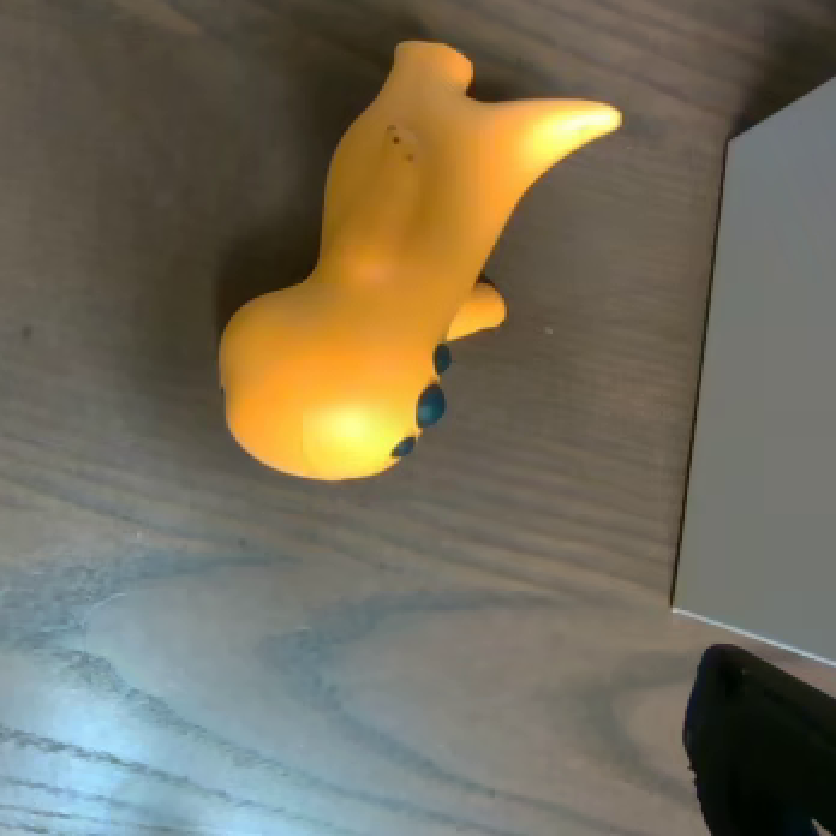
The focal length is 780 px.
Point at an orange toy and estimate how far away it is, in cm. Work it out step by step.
Pixel: (332, 359)
Edges: (275, 468), (499, 103)
Size in pixels = sqrt((499 - 275)**2 + (468 - 103)**2) = 428 px
Actual size ~ 12.9 cm
Distance = focal length * actual size / size in pixels = 780 * 12.9 / 428 = 23.5 cm
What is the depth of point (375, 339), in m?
0.220
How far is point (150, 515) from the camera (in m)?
0.272
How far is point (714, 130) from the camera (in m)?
0.307
